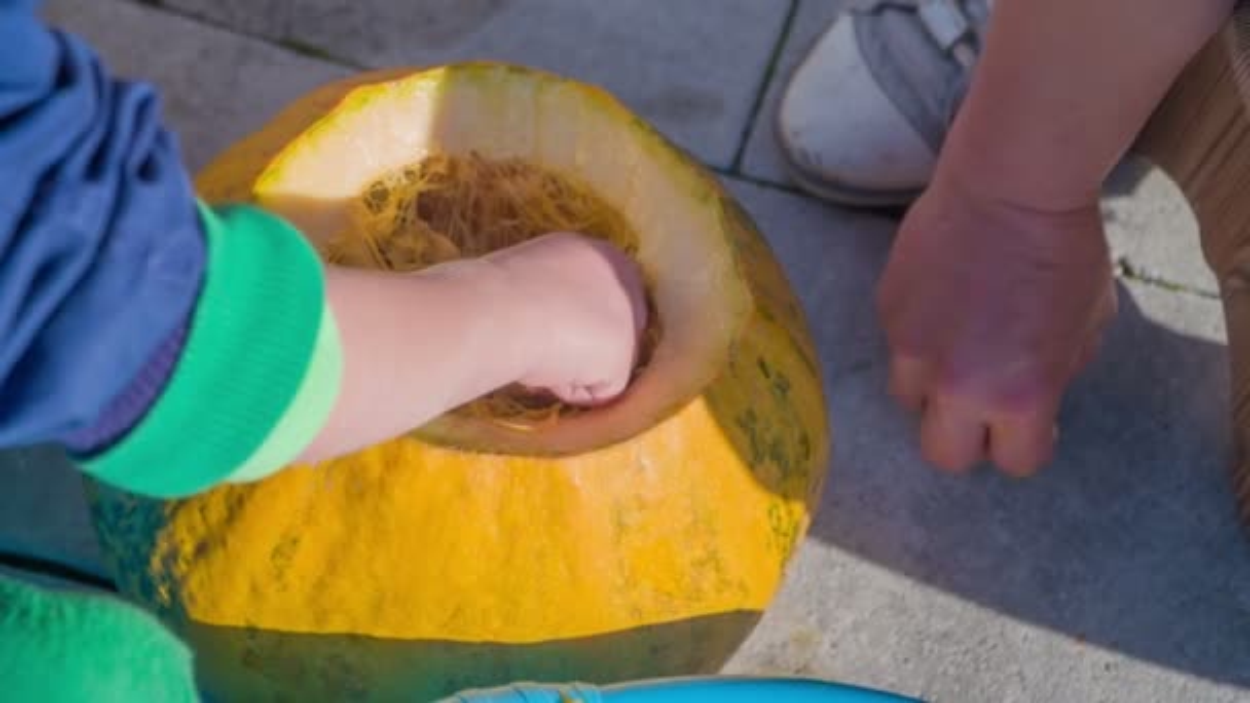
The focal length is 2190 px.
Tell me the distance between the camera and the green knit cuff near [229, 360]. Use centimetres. 62 centimetres
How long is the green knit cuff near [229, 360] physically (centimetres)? 8 centimetres
